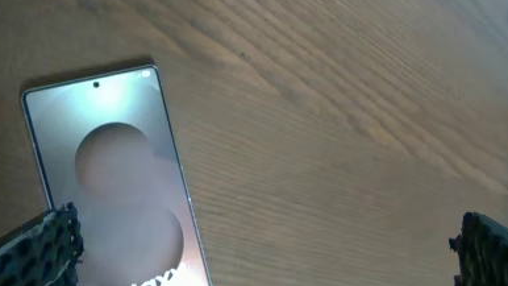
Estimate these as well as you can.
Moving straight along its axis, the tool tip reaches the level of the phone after 13.7cm.
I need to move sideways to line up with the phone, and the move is 10.2cm to the left.
